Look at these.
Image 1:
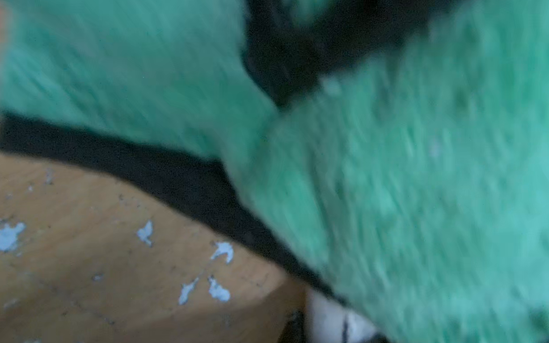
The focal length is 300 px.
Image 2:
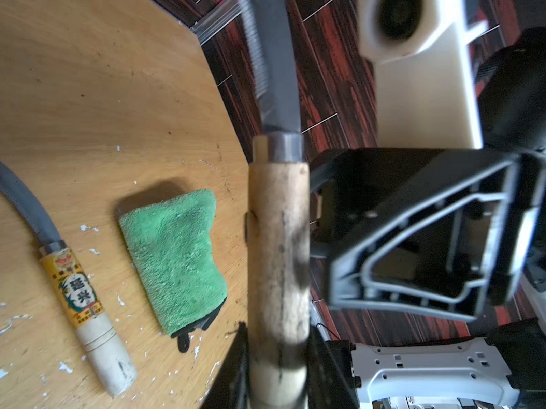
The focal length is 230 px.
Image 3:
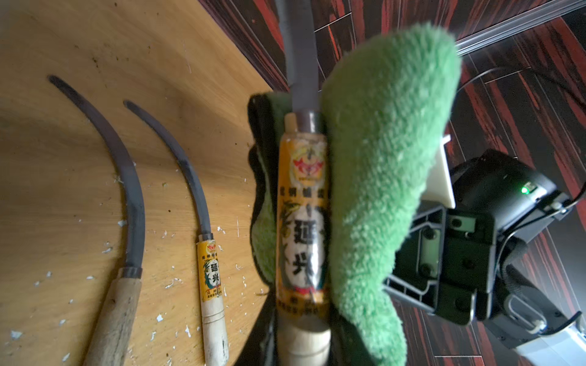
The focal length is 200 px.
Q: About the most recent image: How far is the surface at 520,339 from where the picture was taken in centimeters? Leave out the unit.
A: 19.5
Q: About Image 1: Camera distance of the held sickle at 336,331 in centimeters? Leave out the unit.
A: 7.7
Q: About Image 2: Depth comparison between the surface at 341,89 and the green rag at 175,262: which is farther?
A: surface at 341,89
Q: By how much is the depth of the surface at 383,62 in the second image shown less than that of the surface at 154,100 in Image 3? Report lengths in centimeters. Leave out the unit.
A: 13.1
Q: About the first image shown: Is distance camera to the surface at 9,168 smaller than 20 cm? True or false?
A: true
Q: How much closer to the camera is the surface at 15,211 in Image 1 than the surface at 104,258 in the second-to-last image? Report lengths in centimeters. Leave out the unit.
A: 12.2
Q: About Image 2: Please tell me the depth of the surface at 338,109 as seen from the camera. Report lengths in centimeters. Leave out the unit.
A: 57.5
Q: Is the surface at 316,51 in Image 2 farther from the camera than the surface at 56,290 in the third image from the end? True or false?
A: true
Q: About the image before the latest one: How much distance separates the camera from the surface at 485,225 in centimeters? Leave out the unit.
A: 8.9
